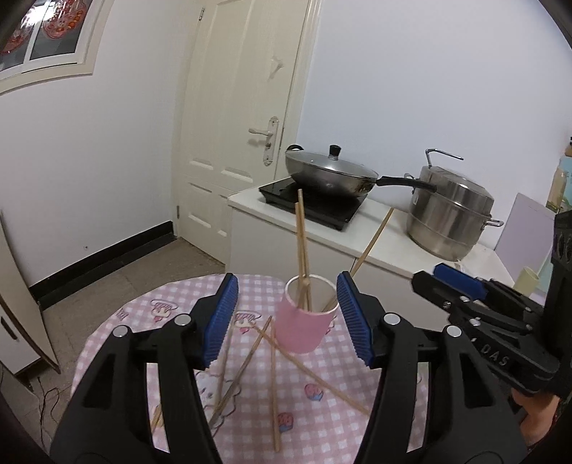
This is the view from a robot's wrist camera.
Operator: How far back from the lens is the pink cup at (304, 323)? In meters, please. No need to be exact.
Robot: 0.28 m
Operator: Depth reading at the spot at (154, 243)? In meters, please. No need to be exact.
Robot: 1.56 m
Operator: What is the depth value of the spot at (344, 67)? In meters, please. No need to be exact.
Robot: 0.75 m
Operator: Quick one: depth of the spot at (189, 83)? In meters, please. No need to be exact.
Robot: 1.15 m
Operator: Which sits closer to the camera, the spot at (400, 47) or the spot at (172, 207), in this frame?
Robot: the spot at (400, 47)
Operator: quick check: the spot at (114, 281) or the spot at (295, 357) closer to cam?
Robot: the spot at (295, 357)
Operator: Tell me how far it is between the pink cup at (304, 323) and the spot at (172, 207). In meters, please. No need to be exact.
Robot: 1.68 m
